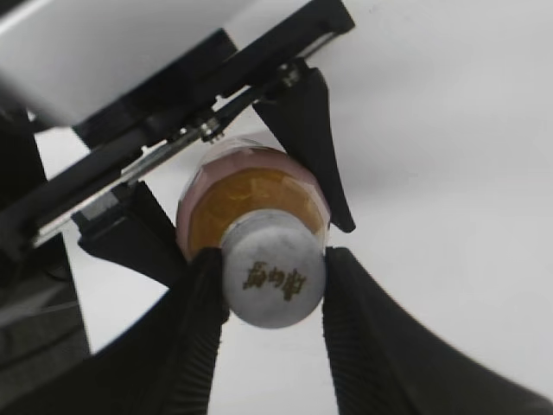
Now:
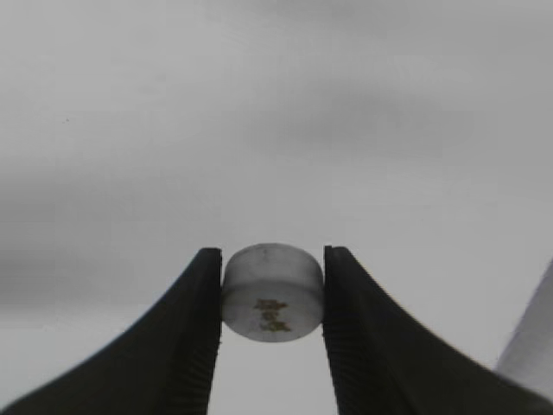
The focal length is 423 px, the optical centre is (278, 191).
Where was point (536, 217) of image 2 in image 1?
out of view
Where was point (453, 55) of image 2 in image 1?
[518, 290]
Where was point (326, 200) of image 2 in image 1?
out of view
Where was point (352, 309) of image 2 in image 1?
on the gripper
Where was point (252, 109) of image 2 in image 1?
hidden
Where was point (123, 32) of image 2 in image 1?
[283, 352]
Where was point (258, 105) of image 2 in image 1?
hidden
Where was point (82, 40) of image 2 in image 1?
[259, 365]
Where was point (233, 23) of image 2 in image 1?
hidden
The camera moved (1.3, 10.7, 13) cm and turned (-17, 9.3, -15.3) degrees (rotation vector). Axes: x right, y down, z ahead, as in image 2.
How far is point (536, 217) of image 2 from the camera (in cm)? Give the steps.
Match in image 1: out of view, so can't triangulate
Estimated depth ≈ 38.5 cm
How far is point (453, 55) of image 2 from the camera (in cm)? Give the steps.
Match in image 1: (518, 290)
Lens distortion: small
With the camera's turn undone = (518, 290) rotated by (17, -9.3, 15.3) degrees = (413, 206)
Shift in y = 206 − 55 = 151 px
Pixels from centre = 206 − 191 = 15 px
Depth = (focal length × move down − pixels from centre × move ahead) ÷ shift = (423 × 10.7 − 15 × 13) ÷ 151 = (4526.1 − 195) ÷ 151 = 4331.1 ÷ 151 = 28.7 cm
